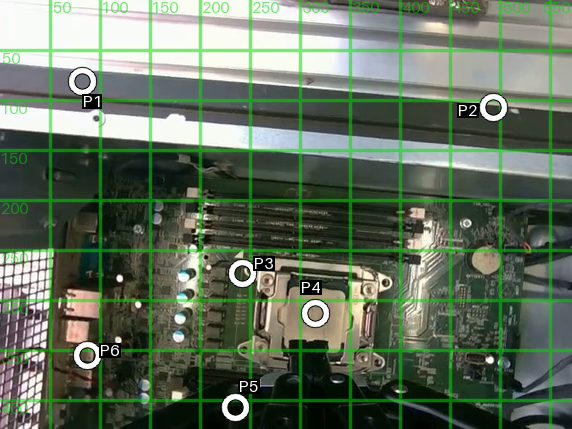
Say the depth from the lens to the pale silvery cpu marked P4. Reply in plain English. 0.239 metres.
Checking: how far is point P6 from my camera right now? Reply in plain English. 0.234 metres from the camera.
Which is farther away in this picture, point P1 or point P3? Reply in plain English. Looks like point P3.
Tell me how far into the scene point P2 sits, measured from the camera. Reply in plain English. The depth is 0.097 metres.
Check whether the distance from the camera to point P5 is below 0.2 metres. Yep.
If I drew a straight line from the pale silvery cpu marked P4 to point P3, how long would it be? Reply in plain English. I'd say 0.057 metres.
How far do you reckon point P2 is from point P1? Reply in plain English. Approximately 0.116 metres.
